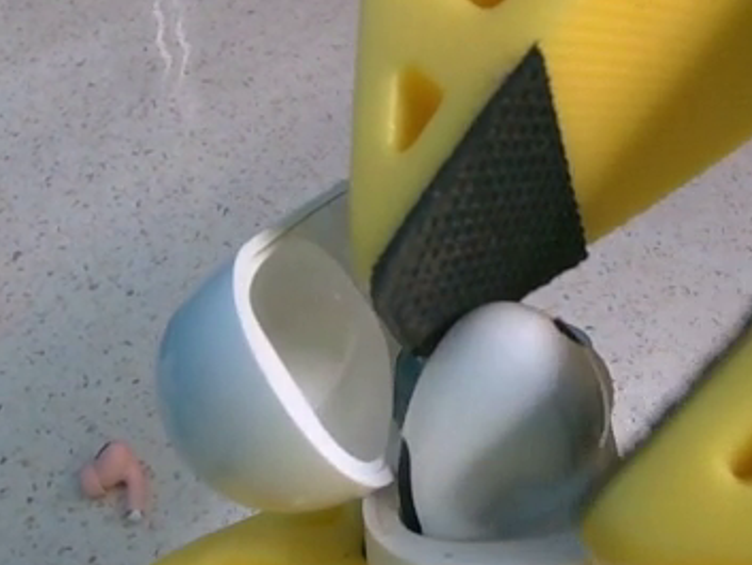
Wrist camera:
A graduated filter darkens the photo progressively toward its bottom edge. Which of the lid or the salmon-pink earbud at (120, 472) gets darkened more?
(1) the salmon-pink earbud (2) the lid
1

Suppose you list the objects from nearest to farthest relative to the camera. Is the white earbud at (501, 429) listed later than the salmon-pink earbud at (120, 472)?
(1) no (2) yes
1

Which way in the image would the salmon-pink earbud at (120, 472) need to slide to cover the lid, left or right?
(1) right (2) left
1

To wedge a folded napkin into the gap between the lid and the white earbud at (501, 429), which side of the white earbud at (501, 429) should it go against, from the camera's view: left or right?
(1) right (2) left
2

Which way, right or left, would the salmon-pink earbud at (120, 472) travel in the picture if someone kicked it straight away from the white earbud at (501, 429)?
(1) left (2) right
1

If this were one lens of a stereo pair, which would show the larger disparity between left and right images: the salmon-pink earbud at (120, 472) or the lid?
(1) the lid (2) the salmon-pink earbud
1

